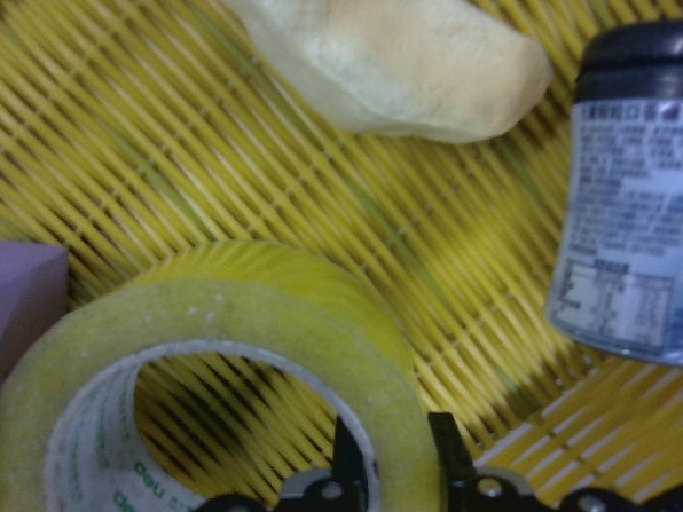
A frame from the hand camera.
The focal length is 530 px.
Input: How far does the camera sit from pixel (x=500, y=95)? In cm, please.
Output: About 13.4 cm
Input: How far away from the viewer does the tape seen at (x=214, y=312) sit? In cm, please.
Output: About 11.8 cm
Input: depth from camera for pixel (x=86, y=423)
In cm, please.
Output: About 14.6 cm
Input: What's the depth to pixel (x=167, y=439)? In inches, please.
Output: About 7.3 in
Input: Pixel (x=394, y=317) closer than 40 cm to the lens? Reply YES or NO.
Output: YES
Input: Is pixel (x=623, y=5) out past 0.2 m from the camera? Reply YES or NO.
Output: NO
